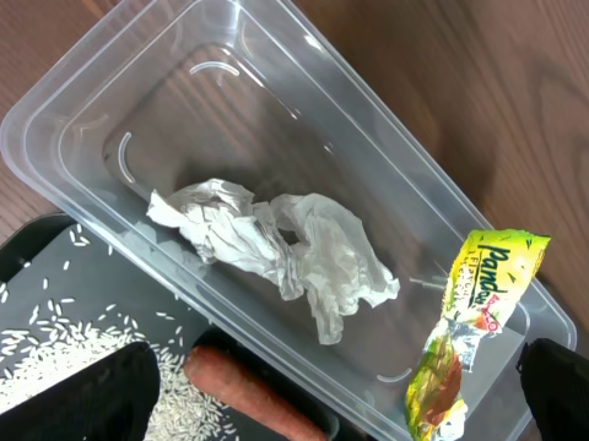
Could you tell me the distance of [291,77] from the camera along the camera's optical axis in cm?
25.3

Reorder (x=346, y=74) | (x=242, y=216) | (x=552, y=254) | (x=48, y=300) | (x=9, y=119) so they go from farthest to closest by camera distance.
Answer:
1. (x=552, y=254)
2. (x=48, y=300)
3. (x=242, y=216)
4. (x=346, y=74)
5. (x=9, y=119)

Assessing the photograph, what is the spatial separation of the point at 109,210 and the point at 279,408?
180mm

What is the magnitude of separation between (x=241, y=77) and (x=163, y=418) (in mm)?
238

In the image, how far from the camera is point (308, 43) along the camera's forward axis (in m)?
0.195

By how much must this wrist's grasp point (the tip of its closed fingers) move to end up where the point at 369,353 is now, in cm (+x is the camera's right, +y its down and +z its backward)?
(5.3, 7.5, -22.5)

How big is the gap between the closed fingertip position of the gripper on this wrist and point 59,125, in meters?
0.153

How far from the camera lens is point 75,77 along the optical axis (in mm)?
167

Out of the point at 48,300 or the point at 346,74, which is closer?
the point at 346,74

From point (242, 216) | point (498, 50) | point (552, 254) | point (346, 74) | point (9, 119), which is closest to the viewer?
point (9, 119)

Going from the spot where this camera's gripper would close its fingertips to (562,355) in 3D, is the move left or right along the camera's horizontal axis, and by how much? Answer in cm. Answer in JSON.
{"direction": "right", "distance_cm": 4.6}

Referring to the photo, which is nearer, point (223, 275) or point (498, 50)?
point (223, 275)

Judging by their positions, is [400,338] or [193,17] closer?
[193,17]

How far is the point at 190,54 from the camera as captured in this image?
264mm

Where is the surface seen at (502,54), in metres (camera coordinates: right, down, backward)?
(0.178, -0.143, -0.323)

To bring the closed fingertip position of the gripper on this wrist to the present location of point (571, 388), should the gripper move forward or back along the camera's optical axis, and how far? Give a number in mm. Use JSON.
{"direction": "back", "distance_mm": 23}

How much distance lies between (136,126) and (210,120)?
1.78 inches

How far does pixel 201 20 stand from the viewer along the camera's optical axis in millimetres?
256

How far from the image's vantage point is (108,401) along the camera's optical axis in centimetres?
8.0

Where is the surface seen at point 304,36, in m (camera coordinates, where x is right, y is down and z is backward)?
(0.005, -0.089, -0.193)

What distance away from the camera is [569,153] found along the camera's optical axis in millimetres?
350

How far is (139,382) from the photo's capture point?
92 mm

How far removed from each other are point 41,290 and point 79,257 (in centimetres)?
2.8

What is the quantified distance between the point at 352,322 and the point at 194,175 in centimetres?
16.3

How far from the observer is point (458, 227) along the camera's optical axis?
0.234 m

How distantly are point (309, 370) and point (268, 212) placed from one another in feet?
0.309

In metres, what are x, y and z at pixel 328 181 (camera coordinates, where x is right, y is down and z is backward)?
(0.026, -0.029, -0.297)
